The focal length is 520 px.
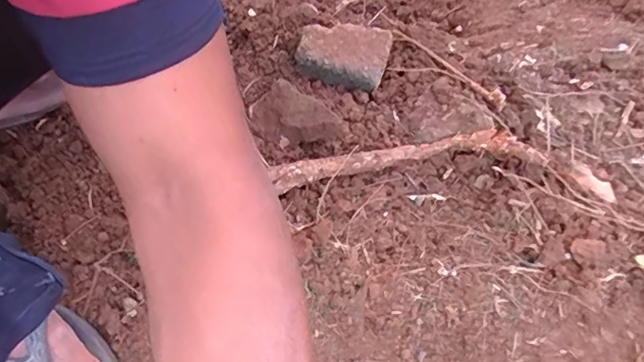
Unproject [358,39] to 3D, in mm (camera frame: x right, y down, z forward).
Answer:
(42, -162, 594)

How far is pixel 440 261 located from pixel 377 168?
0.109 metres

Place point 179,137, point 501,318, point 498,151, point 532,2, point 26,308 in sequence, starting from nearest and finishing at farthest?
1. point 179,137
2. point 26,308
3. point 501,318
4. point 498,151
5. point 532,2

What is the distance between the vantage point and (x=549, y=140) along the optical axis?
59.0 cm

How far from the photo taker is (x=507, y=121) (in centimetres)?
60.1

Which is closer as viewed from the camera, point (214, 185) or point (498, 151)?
point (214, 185)

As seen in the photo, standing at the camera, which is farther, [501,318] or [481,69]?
[481,69]

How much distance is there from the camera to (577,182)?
542 millimetres

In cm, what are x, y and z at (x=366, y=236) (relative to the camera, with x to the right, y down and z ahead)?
(4.3, 5.4, 50.1)

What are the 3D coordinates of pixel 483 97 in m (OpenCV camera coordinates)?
(0.186, -0.096, 0.596)

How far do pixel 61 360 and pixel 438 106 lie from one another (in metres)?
0.434

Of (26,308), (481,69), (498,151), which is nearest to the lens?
(26,308)

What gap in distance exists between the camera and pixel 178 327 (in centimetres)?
23.2

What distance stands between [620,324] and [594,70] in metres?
0.335

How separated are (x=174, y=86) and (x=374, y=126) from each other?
0.368 m

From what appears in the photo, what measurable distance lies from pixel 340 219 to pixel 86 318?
9.58 inches

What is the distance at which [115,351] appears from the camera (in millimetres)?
450

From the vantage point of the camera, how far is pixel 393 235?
1.658ft

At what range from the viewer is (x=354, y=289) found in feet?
1.560

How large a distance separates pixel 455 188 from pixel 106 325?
362 millimetres

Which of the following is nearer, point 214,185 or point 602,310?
point 214,185

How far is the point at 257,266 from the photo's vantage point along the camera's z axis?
0.756 ft

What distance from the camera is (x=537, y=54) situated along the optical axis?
2.289 ft
